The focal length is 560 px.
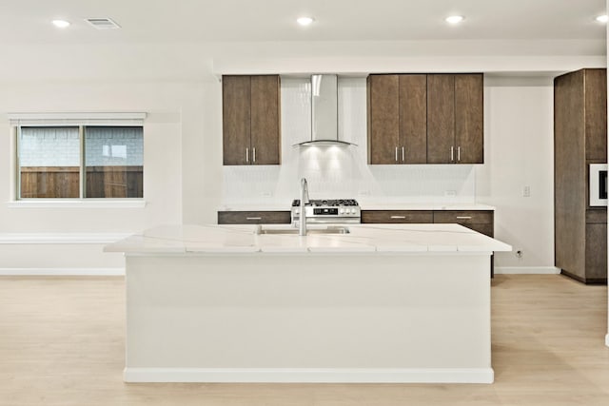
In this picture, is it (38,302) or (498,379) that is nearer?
(498,379)

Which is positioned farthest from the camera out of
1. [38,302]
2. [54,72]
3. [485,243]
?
[54,72]

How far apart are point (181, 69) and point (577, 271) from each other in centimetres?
468

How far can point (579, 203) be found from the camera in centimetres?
565

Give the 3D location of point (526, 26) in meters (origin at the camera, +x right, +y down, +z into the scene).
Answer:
(2.09, -1.66, 5.26)

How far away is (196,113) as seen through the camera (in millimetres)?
6395

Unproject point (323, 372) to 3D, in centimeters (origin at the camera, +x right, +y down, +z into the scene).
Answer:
(10, 92, 306)

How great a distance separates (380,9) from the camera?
185 inches

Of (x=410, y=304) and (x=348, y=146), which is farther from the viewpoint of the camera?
(x=348, y=146)

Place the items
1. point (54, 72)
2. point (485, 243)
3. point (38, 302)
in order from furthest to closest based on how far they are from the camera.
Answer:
point (54, 72) > point (38, 302) > point (485, 243)

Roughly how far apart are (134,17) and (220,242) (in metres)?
2.90

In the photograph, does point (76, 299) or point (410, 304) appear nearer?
point (410, 304)

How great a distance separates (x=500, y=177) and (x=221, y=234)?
3999 millimetres

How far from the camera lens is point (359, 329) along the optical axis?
3045 millimetres

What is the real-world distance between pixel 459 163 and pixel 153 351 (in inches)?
152

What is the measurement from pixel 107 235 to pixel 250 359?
4.07m

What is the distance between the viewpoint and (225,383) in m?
3.05

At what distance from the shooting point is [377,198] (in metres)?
6.25

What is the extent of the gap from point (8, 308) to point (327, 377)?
324 cm

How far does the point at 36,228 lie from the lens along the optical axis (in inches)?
261

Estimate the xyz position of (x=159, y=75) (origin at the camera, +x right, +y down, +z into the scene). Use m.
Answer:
(-1.61, -1.41, 6.20)

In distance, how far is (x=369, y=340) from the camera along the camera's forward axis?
305 cm

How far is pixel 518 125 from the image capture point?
6.23 m
